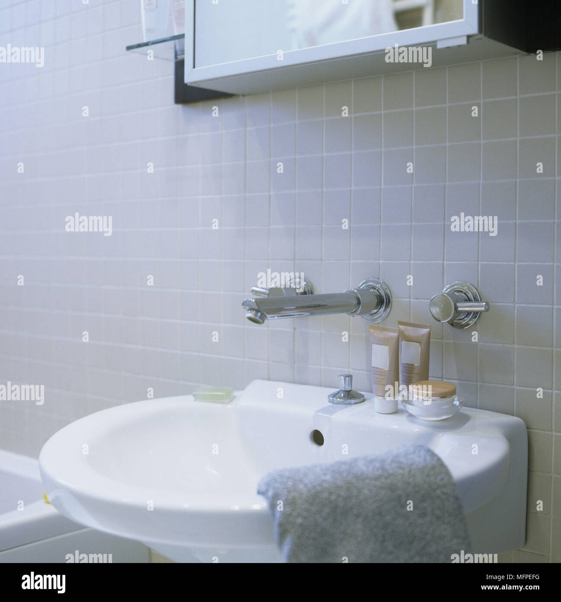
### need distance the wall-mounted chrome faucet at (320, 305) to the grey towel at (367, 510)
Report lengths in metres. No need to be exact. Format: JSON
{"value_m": 0.31}

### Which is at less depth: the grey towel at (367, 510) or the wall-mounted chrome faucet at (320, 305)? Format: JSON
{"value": "grey towel"}

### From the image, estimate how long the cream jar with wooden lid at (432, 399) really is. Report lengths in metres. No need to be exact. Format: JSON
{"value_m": 0.07}

